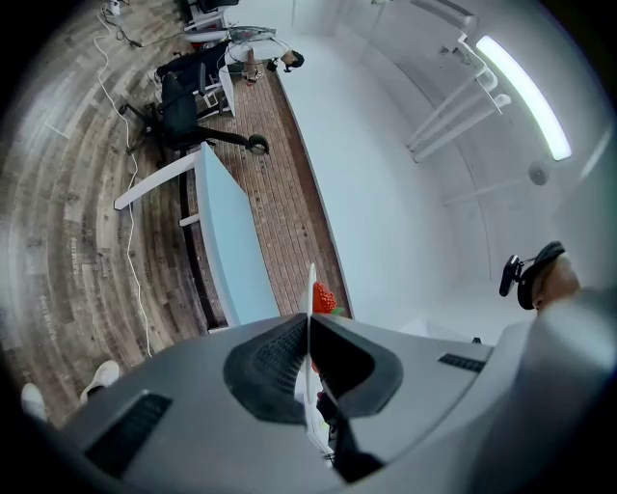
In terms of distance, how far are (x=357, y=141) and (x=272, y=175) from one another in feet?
3.26

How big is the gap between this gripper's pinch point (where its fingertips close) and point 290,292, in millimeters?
1290

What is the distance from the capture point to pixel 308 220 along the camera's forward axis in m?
1.38

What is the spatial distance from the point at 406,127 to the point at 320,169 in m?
1.55

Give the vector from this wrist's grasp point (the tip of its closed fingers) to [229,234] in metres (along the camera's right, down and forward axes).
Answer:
(-0.400, -0.103, 0.557)

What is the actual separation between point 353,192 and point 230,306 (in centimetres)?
131.8

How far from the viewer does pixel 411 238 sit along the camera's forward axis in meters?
1.37

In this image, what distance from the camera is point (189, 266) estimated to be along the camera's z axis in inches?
44.76

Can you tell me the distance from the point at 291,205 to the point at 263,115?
4.044ft

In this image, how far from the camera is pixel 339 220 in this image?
1285 mm

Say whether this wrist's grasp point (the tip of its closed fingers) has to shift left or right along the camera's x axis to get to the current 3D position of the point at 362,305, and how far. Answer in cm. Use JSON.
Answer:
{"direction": "right", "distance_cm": 49.9}

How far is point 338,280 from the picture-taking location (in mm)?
1395

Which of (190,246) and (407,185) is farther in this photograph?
(407,185)

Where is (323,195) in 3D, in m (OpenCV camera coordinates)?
(0.128, -0.451, 1.279)

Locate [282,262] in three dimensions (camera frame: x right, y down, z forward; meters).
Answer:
(-0.244, 0.167, 1.327)

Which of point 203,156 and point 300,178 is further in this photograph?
point 300,178

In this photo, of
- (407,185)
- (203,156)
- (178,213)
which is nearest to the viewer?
(203,156)

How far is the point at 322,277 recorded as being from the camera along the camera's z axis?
4.511ft

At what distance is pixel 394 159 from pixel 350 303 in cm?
165.6

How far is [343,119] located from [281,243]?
62.44 inches

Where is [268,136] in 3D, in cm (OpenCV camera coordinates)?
(-45.1, -119.9, 136.0)

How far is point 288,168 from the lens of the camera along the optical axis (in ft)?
4.51

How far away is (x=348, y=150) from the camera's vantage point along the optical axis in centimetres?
133.5

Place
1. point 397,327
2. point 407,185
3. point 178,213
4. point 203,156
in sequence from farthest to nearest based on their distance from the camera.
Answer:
1. point 407,185
2. point 397,327
3. point 178,213
4. point 203,156

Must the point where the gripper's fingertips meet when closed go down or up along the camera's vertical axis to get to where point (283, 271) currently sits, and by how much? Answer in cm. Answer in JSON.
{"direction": "down", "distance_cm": 19.5}

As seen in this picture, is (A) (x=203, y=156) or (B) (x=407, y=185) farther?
(B) (x=407, y=185)

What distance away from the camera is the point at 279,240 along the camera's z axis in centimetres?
133.2
